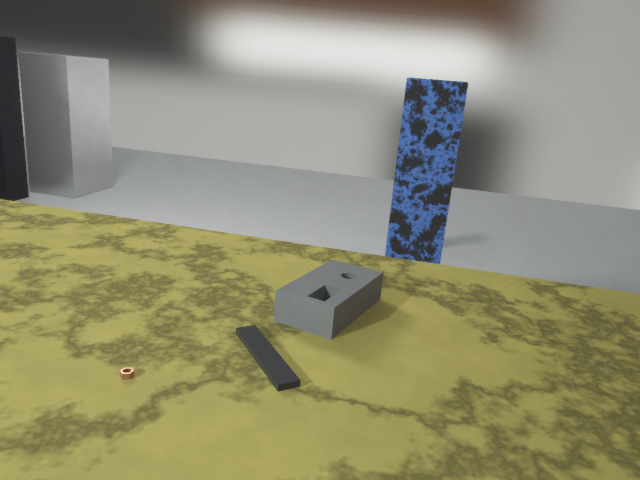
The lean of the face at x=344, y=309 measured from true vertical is 0 deg.
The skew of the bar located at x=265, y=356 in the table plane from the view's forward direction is 29 deg.
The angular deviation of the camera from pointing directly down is 73 deg.
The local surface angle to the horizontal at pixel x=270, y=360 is 0 deg.
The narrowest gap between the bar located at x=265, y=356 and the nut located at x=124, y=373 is 98 mm.
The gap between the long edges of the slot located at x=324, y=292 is 20 mm.
